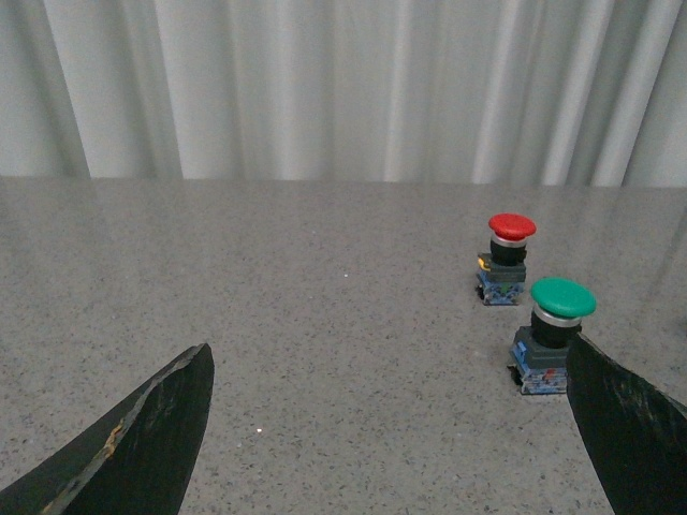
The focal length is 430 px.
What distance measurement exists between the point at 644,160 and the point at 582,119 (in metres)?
0.127

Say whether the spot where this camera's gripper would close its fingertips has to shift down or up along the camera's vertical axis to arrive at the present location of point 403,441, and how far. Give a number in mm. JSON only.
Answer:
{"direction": "down", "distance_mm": 89}

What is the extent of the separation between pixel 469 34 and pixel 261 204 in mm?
376

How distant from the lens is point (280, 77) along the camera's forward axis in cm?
61.3

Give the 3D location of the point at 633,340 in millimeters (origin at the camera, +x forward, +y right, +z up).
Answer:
(345, 237, -63)

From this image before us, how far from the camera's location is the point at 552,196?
0.637 meters

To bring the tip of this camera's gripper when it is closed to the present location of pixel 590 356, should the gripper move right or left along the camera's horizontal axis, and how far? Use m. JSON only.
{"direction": "right", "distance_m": 0.043}

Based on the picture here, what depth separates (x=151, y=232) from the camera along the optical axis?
1.690 ft

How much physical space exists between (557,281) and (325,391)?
0.560ft

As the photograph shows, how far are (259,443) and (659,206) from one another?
63.6cm

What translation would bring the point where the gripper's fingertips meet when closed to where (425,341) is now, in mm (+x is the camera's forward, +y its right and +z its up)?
(239, 55, -44)

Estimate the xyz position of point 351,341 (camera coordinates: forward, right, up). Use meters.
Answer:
(0.341, 0.007, -0.062)

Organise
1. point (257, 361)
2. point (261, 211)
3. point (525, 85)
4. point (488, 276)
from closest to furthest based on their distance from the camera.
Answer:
point (257, 361)
point (488, 276)
point (261, 211)
point (525, 85)

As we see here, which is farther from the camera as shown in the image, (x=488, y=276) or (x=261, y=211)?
(x=261, y=211)

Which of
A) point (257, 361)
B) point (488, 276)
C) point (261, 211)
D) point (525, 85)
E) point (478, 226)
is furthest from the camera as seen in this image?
point (525, 85)

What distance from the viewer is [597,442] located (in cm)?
8.8

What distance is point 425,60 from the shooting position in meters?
0.610

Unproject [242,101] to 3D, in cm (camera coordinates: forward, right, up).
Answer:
(65.6, -15.5, 25.0)

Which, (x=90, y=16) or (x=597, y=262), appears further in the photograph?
(x=90, y=16)

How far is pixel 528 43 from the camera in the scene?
60.1cm

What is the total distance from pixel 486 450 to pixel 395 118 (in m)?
0.506

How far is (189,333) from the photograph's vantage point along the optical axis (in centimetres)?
34.8

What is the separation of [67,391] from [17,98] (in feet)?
1.895

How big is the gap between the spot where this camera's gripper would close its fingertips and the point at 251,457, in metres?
0.185

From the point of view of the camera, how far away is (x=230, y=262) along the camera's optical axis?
45.2 cm

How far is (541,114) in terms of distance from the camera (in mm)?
651
